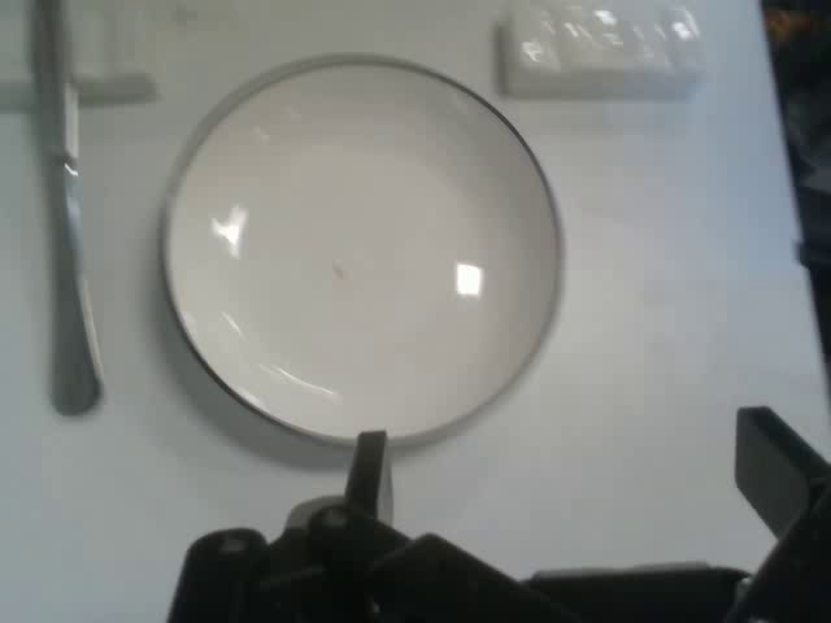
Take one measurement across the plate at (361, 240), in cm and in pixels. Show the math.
True size ≈ 18.2 cm
Edge pixels: (165, 249), (558, 249)
Apparent size = 558 - 165 = 393 px
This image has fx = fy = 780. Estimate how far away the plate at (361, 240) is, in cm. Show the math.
Depth = focal length × true size / apparent size = 780 × 18.2 / 393 = 36.1 cm
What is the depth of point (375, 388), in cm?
36.6
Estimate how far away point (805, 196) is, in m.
0.425
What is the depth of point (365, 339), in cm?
37.4
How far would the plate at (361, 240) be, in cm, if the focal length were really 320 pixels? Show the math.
Depth = focal length × true size / apparent size = 320 × 18.2 / 393 = 14.8 cm
